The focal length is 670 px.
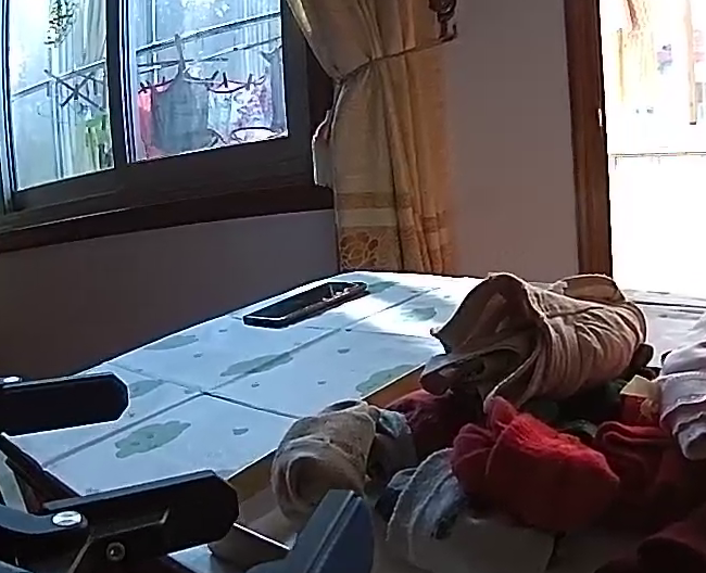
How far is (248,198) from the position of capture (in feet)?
5.064

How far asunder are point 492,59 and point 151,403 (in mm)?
1076

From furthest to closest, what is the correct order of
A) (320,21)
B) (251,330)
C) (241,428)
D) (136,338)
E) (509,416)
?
(136,338)
(320,21)
(251,330)
(241,428)
(509,416)

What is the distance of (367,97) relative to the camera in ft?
4.472

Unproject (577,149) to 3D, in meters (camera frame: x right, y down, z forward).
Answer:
(0.465, -0.297, 1.340)

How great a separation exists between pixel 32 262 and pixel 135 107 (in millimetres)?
530

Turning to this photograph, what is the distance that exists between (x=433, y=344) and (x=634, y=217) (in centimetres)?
240.9

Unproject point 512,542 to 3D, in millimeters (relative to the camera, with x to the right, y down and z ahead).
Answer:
(65, 111, 267)

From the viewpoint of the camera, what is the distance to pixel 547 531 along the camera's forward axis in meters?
0.270

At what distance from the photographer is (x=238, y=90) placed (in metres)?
1.647

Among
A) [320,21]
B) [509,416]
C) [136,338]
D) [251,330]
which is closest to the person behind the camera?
[509,416]

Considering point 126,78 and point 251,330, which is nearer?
point 251,330

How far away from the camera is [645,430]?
0.297 meters

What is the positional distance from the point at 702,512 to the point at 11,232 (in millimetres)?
2023

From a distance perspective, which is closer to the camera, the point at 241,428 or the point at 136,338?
the point at 241,428

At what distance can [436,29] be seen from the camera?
1.359 meters

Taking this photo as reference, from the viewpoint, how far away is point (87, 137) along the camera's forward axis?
186.3 centimetres

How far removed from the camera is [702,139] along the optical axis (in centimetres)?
257.6

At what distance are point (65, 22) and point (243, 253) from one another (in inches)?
39.86

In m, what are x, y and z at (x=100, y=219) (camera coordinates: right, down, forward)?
(-0.691, -0.179, 1.702)

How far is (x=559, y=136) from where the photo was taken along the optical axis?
1.345 m

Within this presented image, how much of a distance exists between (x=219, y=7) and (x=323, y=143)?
550mm

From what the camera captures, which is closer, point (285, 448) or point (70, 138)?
point (285, 448)
